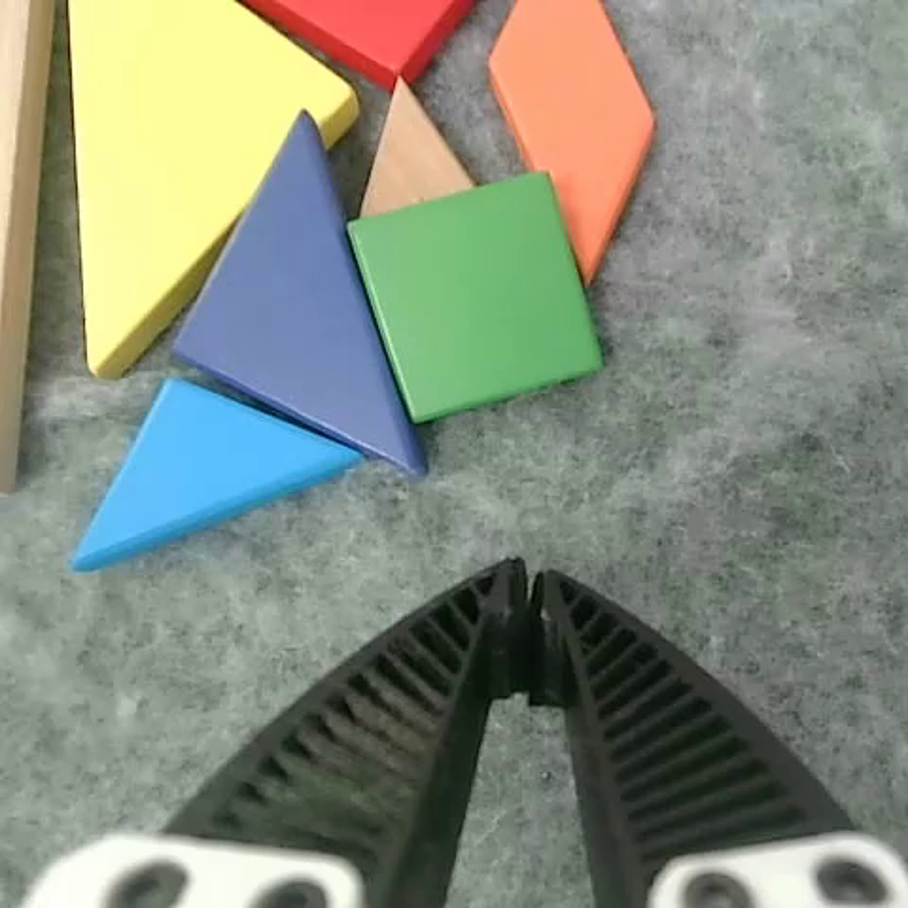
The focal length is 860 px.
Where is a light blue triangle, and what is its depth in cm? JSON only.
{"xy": [197, 466], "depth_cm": 13.8}
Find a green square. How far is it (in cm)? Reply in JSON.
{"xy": [473, 296], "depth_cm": 14.7}
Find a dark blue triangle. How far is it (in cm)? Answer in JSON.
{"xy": [299, 303], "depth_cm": 14.6}
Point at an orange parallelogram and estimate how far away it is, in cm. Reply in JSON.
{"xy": [574, 112], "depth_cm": 15.8}
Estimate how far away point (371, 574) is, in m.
0.14
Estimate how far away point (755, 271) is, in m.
0.16
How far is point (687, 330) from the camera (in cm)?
15.7
